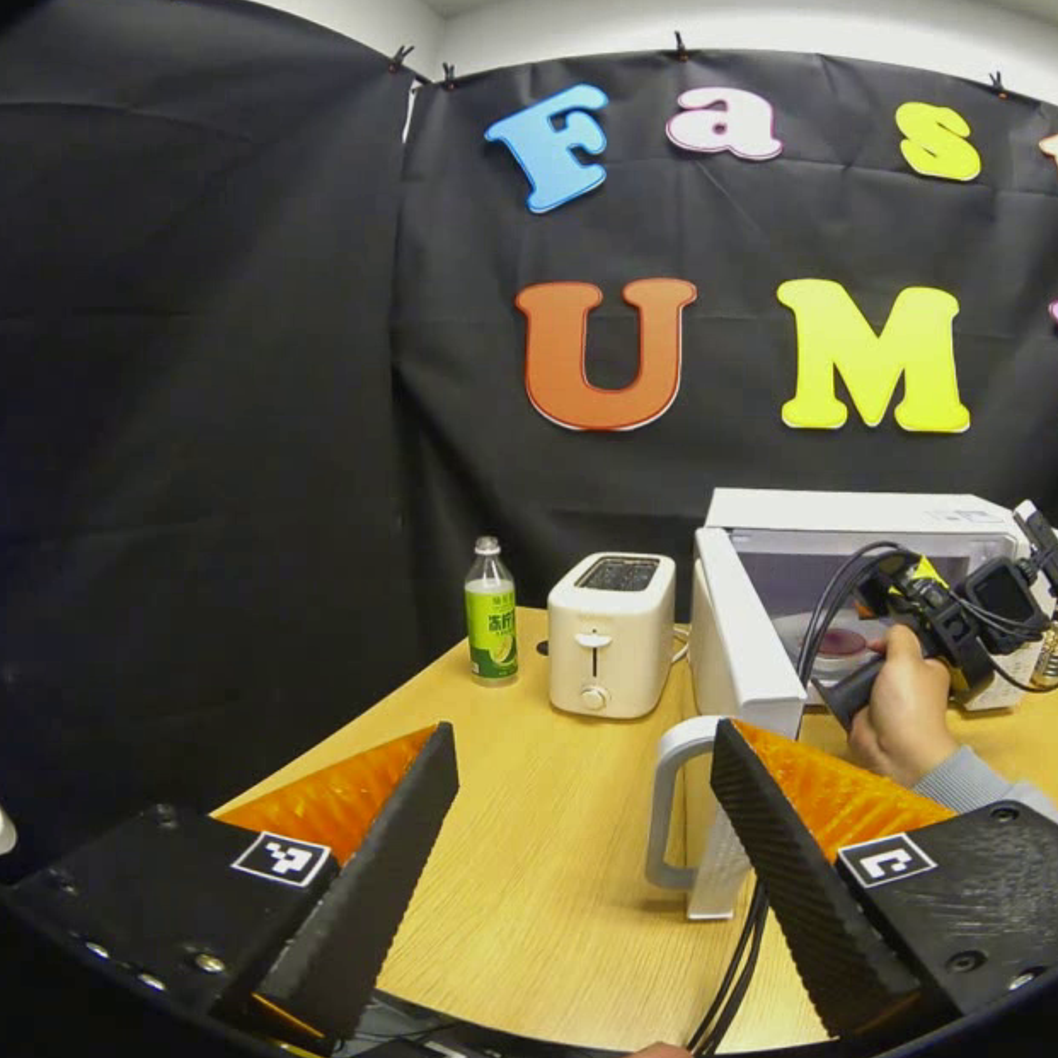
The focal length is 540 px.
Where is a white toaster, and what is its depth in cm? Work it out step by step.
Location: (610, 632)
Edges: (547, 635), (671, 638)
Size in pixels = sqrt((671 - 547)^2 + (638 - 635)^2) = 124 px
Actual size ≈ 13.1 cm
Depth = focal length * actual size / size in pixels = 540 * 13.1 / 124 = 57.0 cm
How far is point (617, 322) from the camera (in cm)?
89.7
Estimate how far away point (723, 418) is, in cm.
87.8
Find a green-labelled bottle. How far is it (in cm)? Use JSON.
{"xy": [491, 612], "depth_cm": 60.4}
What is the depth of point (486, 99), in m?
0.89
